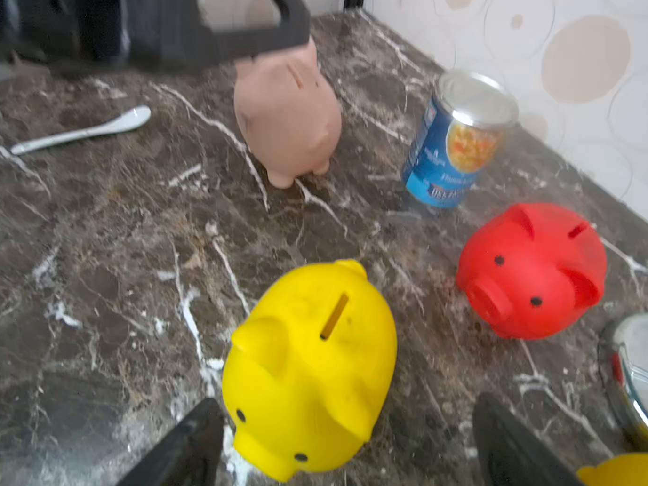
Measured from the camera, the farther of the yellow bank at <311, 363> and the point at <327, 57> is the point at <327, 57>.
The z-distance from the camera to the point at <638, 268> is 36 cm.
When the point at <230, 201> and the point at <593, 50> are compared by camera distance, the farther is the point at <593, 50>.
Of the point at <172, 123> and the point at <160, 55>, the one in front from the camera's view is the point at <160, 55>.
The distance from the camera to the point at <185, 452> comes out to 8 cm.
